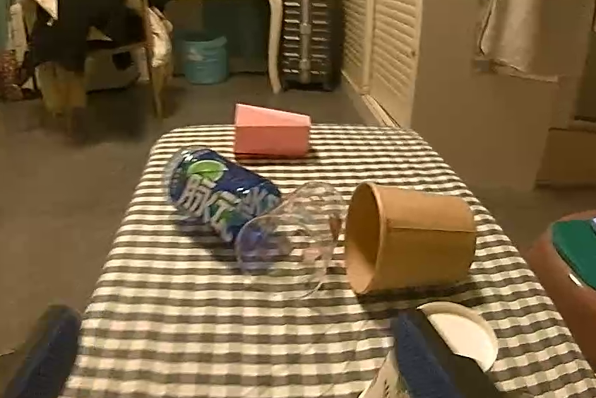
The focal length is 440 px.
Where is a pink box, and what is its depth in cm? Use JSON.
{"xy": [265, 132], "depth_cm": 52.3}
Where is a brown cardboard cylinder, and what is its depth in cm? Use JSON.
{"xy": [406, 237], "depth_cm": 28.3}
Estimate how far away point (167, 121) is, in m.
2.067
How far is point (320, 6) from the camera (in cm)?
215.5
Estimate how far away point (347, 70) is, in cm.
233.6
